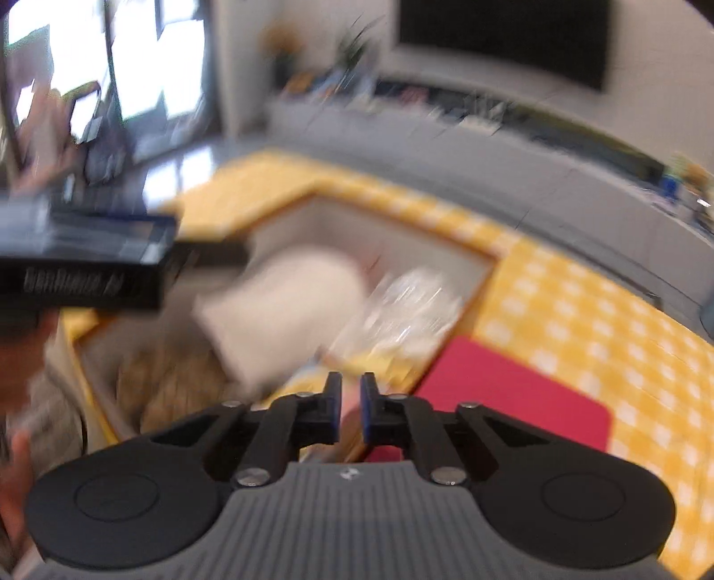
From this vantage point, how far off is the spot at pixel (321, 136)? 2.08 m or so.
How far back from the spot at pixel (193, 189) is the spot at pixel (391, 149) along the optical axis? It's 1.17 m deeper.
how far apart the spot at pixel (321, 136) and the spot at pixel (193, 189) About 1.71 m apart.
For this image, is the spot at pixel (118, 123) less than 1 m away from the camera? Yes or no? No.
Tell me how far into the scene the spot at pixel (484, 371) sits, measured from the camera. Its depth is about 0.18 m.
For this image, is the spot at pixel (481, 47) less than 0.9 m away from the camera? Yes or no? No.
